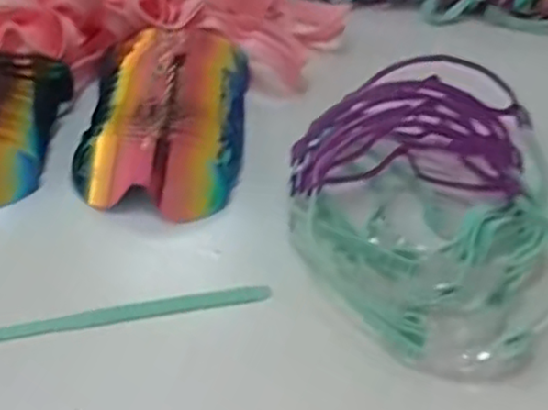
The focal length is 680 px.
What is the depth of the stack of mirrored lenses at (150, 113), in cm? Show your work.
Edge pixels: (164, 31), (166, 218)
Actual size: about 16.7 cm
Apparent size = sqrt((166 - 164)^2 + (218 - 31)^2) = 187 px
Depth = focal length * actual size / apparent size = 680 * 16.7 / 187 = 60.7 cm
